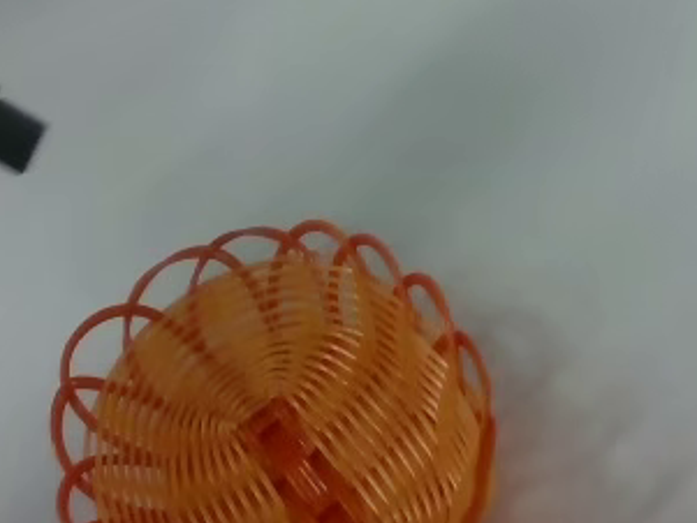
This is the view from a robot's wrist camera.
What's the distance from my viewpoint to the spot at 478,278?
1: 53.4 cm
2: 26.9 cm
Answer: 1
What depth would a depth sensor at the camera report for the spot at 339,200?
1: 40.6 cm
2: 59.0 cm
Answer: 2
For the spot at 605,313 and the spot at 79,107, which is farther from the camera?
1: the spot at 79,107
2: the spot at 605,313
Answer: 1
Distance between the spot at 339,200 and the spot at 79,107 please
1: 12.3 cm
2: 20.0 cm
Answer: 2
